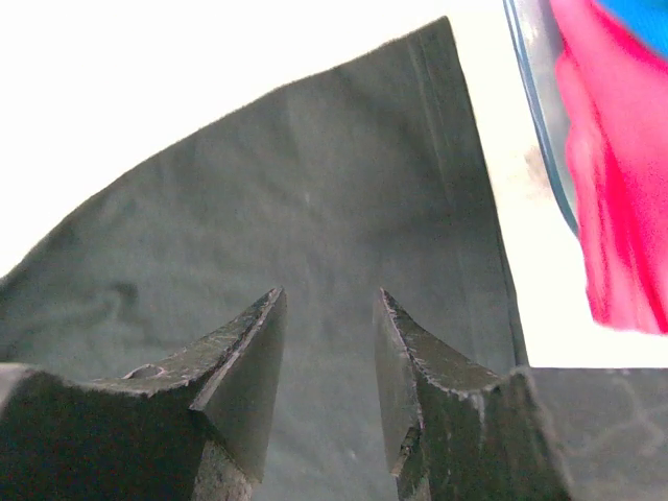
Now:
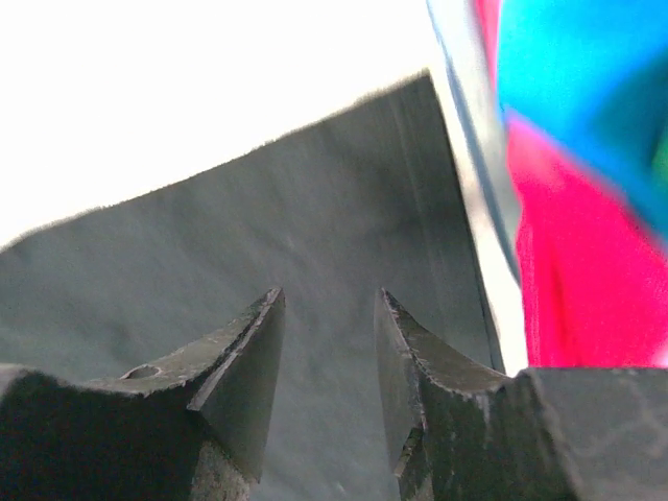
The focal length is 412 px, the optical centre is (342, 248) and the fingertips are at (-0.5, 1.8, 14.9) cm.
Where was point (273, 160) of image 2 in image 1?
[289, 106]
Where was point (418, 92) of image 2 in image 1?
[437, 39]
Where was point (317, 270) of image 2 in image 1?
[335, 225]
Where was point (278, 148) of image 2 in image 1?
[294, 93]
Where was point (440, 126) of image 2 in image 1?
[460, 78]
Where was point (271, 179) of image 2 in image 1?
[287, 127]
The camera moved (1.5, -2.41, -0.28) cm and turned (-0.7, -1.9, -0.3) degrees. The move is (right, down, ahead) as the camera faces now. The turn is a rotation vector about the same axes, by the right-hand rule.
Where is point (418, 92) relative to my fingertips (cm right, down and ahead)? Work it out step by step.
In image 1: (437, 39)
Lens distortion: small
With the camera's turn undone = (437, 39) rotated by (0.7, 1.9, 0.3) degrees = (453, 31)
Parallax in y = 31 - 92 = -61 px
Pixels from centre = 31 - 248 = -217 px
Depth = (focal length * move down - pixels from centre * move ahead) / parallax = (412 * (-2.41) - (-217) * (-0.28)) / (-61) = (-992.92 - 60.76) / (-61) = -1053.68 / (-61) = 17.3 cm
Right of the camera = (x - centre x) * depth / focal length = (418 - 342) * 17.3 / 412 = 3.2 cm
Down from the camera = (y - centre y) * depth / focal length = (92 - 248) * 17.3 / 412 = -6.6 cm
Offset = (right, down, depth) - fingertips = (3.2, -6.6, 17.3) - (-0.5, 1.8, 14.9) = (3.7, -8.4, 2.4) cm
Between the fingers? no
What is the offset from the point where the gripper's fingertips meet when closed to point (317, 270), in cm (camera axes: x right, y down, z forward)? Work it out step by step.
In image 1: (335, 225)
Lens distortion: small
With the camera's turn undone = (335, 225) rotated by (0.7, 1.9, 0.3) degrees = (349, 220)
Parallax in y = 220 - 270 = -50 px
Pixels from centre = 220 - 248 = -28 px
Depth = (focal length * move down - pixels from centre * move ahead) / parallax = (412 * (-2.41) - (-28) * (-0.28)) / (-50) = (-992.92 - 7.84) / (-50) = -1000.76 / (-50) = 20.0 cm
Right of the camera = (x - centre x) * depth / focal length = (317 - 342) * 20.0 / 412 = -1.2 cm
Down from the camera = (y - centre y) * depth / focal length = (270 - 248) * 20.0 / 412 = 1.1 cm
Offset = (right, down, depth) - fingertips = (-1.2, 1.1, 20.0) - (-0.5, 1.8, 14.9) = (-0.7, -0.7, 5.1) cm
Between the fingers? no
